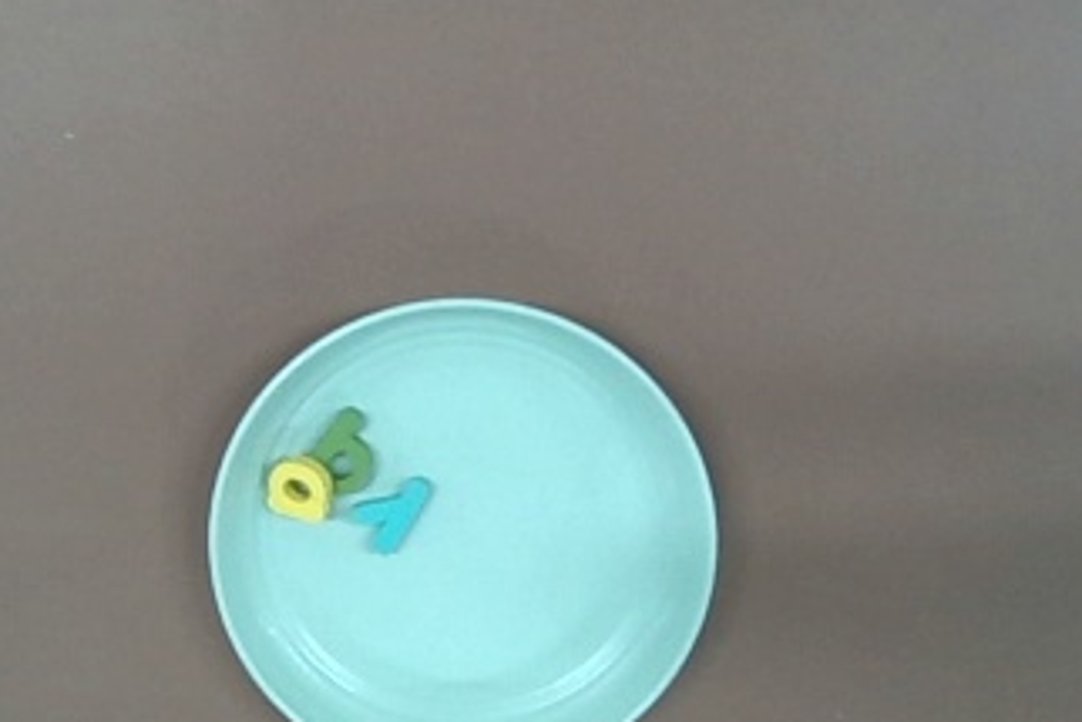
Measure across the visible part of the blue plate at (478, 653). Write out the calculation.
Real size ≈ 19.8 cm
Opposite edges: (210, 540), (717, 540)
Size in pixels = 717 − 210 = 507 px
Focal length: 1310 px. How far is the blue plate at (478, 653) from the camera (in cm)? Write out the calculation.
Distance = focal length × real size ÷ size in pixels = 1310 × 19.8 ÷ 507 = 51.2 cm
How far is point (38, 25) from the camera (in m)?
0.50
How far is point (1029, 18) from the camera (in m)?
0.49
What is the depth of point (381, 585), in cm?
53.4
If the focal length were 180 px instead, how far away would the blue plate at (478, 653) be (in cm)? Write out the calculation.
Distance = focal length × real size ÷ size in pixels = 180 × 19.8 ÷ 507 = 7.0 cm
